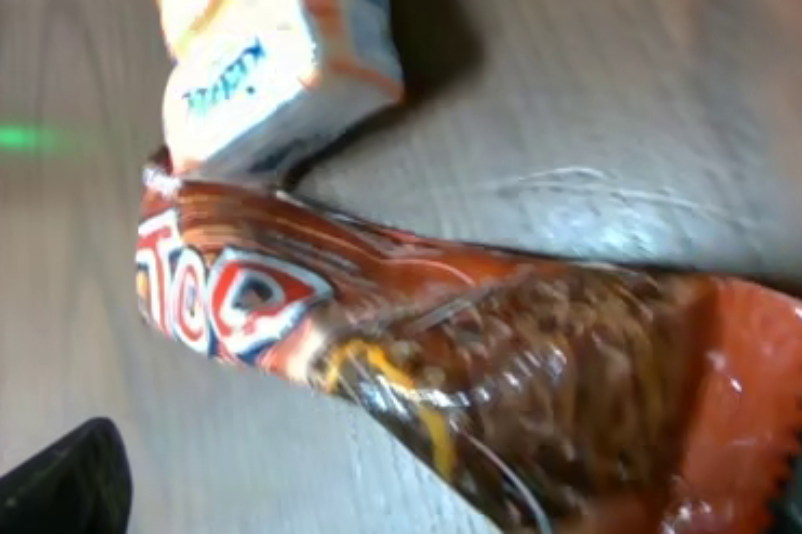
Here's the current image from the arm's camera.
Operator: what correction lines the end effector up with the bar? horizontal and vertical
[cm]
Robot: 1.6 to the right, 1.5 up
